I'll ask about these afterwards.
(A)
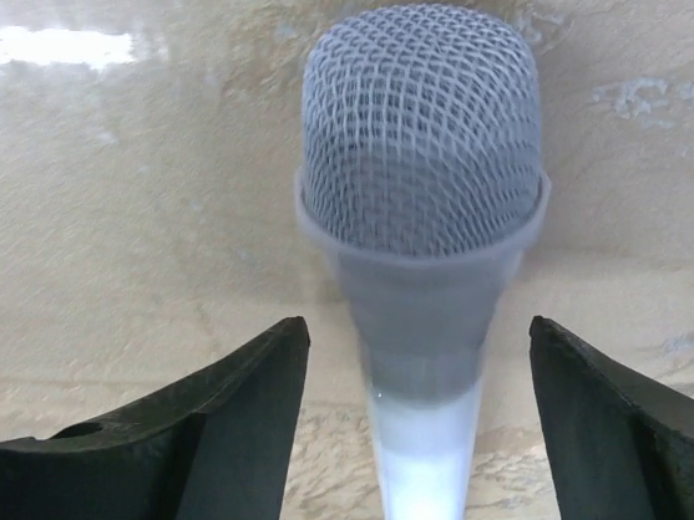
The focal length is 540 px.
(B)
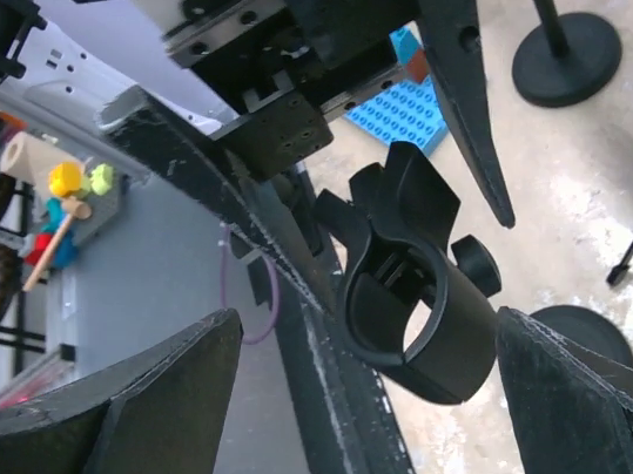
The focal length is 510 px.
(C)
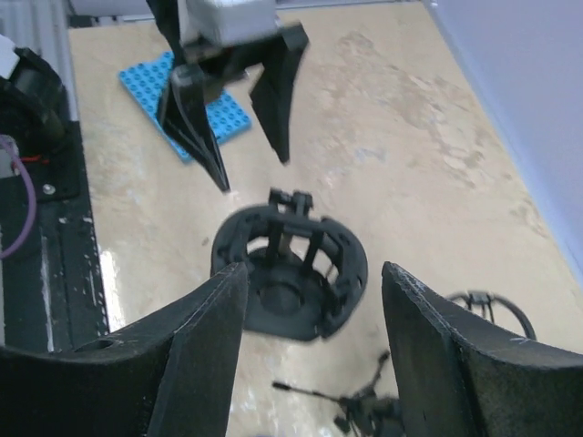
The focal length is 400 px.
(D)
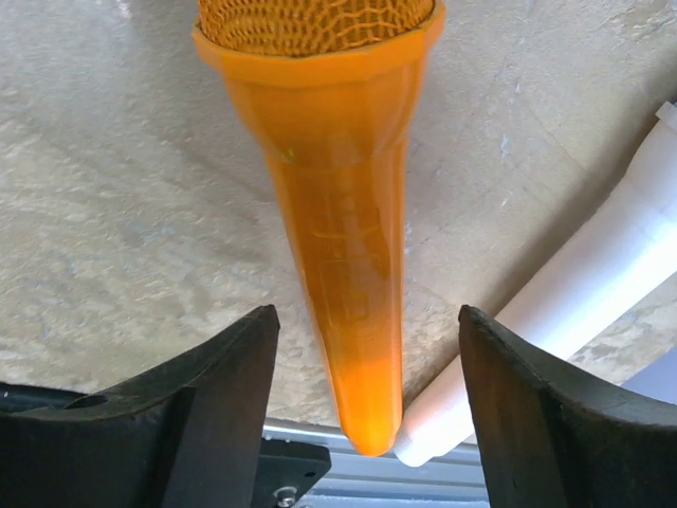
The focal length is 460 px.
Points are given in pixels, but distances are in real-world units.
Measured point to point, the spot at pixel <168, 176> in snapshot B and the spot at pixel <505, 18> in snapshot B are 21 inches apart.
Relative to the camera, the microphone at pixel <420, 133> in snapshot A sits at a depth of 4 inches.
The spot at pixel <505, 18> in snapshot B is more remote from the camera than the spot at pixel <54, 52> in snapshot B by 5 inches.
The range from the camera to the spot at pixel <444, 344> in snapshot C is 3 inches.
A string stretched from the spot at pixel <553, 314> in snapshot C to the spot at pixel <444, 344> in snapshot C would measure 26 inches.
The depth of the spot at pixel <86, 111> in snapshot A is 5 inches.
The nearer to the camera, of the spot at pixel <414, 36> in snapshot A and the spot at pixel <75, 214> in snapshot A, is the spot at pixel <414, 36> in snapshot A.
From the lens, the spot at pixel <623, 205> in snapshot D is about 6 inches away.
